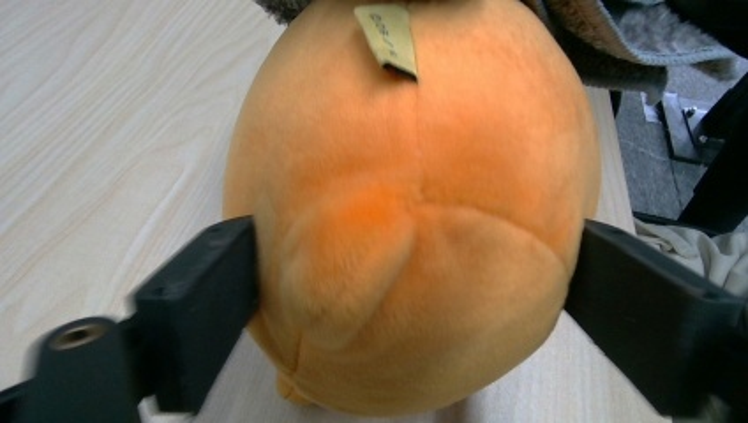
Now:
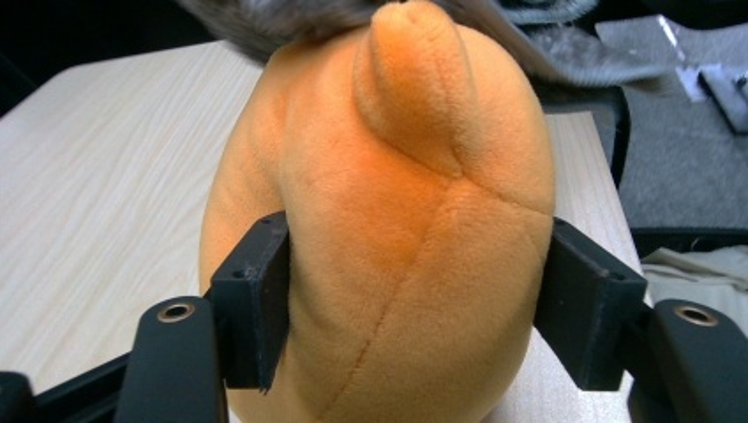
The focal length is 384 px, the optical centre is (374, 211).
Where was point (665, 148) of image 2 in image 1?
hidden
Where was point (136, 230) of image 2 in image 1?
[153, 80]
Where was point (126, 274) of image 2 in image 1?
[143, 117]
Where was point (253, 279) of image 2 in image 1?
on the gripper
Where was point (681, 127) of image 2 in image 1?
[632, 141]
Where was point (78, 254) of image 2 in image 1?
[85, 90]
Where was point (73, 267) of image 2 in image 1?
[79, 100]
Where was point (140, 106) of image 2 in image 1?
out of view
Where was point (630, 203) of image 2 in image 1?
hidden
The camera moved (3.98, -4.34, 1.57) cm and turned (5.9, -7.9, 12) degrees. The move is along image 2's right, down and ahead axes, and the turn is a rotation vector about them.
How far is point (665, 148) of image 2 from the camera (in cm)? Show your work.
Same point in image 1: hidden, so can't triangulate
Estimated depth ~ 102.5 cm
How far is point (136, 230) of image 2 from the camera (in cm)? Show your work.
Same point in image 1: (153, 80)
Lens distortion: small
Corrected for the turn = (153, 80) rotated by (-5.9, 7.9, -12) degrees = (206, 169)
Shift in x = 206 - 136 = 70 px
Pixels from centre = 206 - 374 = -168 px
Depth = (focal length * move right - pixels from centre * move ahead) / shift = (384 * 3.98 - (-168) * 1.57) / 70 = (1528.32 - (-263.76)) / 70 = 1792.08 / 70 = 25.6 cm
